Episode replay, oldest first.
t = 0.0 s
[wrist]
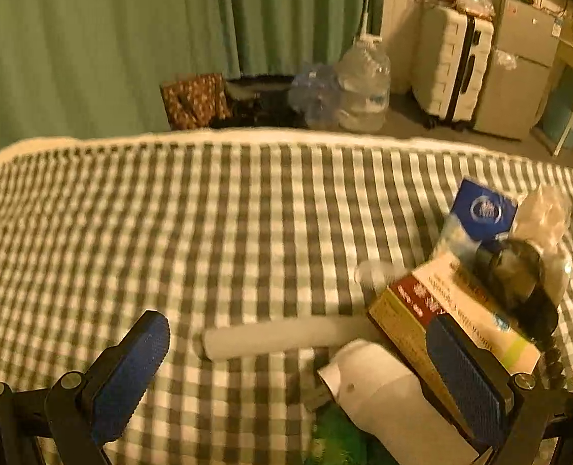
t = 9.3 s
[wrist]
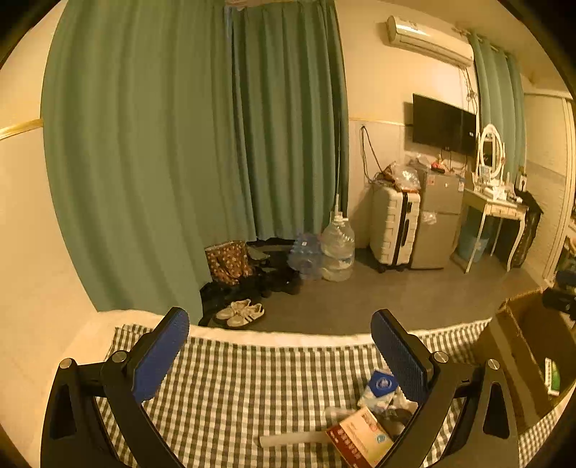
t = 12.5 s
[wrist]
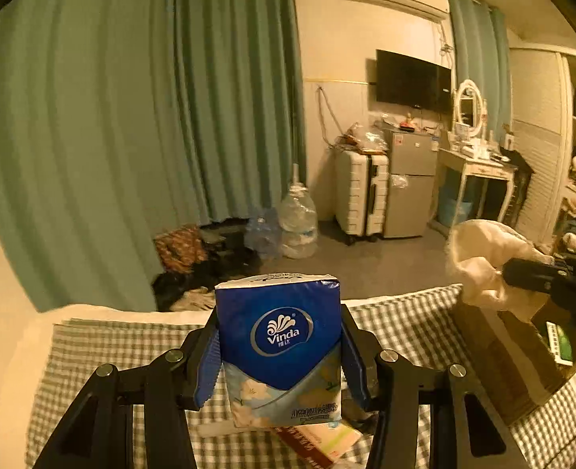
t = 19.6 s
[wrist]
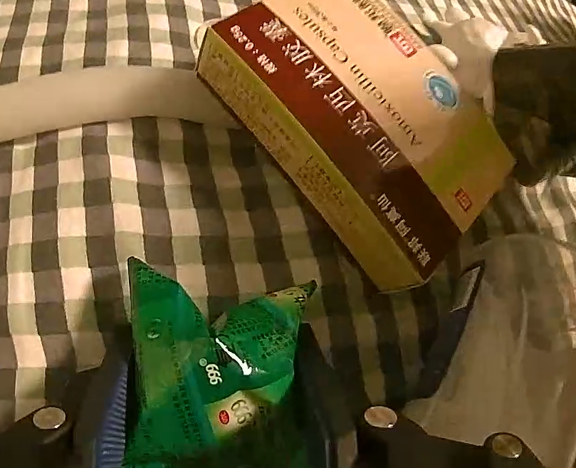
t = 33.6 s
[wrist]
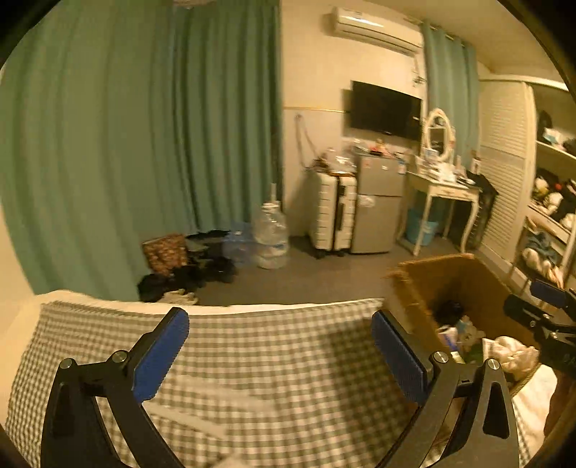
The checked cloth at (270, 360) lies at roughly 33.4 cm from the camera.
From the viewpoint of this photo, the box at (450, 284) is 34.9 cm away.
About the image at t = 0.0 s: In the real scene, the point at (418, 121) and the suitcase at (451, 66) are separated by 37.1 cm, point to point.
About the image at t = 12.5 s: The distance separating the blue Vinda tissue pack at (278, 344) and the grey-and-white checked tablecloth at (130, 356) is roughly 38.7 cm.
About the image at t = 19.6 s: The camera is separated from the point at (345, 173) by 12.5 cm.
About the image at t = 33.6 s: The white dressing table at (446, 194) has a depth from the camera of 141.6 cm.
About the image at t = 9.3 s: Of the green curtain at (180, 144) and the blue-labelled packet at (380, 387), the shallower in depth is the blue-labelled packet.
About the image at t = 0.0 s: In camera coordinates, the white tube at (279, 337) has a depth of 18.5 cm.
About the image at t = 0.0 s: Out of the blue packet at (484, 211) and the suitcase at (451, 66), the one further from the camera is the suitcase.
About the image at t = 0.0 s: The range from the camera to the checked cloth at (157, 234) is 23.6 cm.
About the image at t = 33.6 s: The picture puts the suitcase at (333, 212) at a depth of 153.7 cm.
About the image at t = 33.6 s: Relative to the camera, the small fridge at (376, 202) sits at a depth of 151.2 cm.
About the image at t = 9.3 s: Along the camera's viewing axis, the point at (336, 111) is 151.0 cm out.
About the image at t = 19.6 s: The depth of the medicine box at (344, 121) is 12.9 cm.
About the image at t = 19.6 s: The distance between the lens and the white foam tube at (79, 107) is 14.2 cm.
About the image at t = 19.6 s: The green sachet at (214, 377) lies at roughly 9.1 cm from the camera.
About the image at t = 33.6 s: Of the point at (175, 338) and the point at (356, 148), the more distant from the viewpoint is the point at (356, 148).
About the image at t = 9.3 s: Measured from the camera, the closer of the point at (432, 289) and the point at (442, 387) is the point at (442, 387).
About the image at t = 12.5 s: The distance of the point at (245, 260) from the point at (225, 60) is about 147.4 cm.
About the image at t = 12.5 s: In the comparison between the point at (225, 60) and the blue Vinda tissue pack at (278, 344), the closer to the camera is the blue Vinda tissue pack at (278, 344).
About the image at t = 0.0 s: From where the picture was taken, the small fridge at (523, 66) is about 104.6 cm away.
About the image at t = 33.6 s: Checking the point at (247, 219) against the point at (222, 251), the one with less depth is the point at (222, 251).
